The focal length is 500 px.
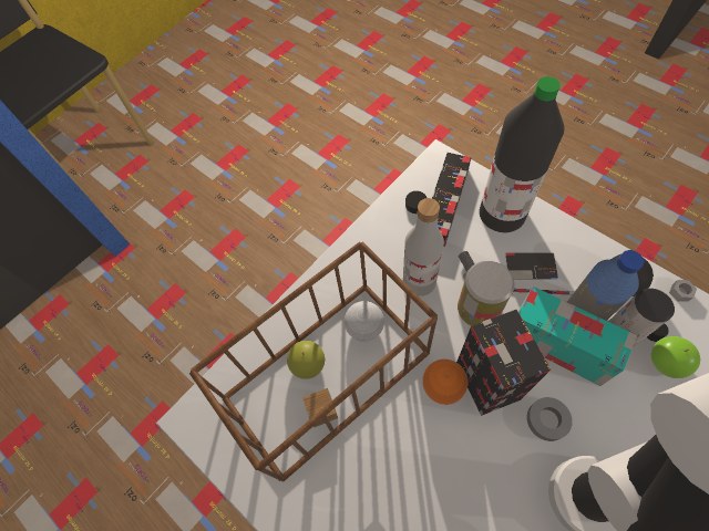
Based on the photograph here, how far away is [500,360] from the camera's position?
0.641 metres

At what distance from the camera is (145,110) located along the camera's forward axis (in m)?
2.403

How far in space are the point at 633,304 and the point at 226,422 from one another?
1.932ft

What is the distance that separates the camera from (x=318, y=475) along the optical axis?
74.7 cm

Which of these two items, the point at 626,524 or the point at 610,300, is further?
the point at 610,300

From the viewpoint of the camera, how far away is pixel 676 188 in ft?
6.586

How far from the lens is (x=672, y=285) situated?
2.787 ft

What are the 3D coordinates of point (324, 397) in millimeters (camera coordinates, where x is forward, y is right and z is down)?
(761, -47, 203)

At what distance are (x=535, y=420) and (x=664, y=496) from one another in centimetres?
30.6

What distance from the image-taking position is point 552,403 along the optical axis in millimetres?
758

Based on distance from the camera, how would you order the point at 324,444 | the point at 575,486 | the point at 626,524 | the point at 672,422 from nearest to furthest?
the point at 672,422 < the point at 626,524 < the point at 575,486 < the point at 324,444

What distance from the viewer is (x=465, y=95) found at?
7.613 feet

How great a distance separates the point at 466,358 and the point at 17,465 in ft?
5.459

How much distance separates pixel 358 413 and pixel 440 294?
252 mm

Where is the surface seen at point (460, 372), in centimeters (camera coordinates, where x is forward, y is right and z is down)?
(75.0, 16.0, 16.2)

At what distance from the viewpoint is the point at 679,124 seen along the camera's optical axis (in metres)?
2.163

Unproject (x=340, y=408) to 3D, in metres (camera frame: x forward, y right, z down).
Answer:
(0.792, -0.022, 0.229)

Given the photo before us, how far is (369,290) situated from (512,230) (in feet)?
0.960

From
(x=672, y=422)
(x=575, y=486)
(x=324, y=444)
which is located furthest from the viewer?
(x=324, y=444)

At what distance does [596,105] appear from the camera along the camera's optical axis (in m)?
2.243

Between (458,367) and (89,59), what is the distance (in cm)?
189.5

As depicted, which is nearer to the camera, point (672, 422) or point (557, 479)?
point (672, 422)

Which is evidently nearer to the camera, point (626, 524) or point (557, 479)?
point (626, 524)
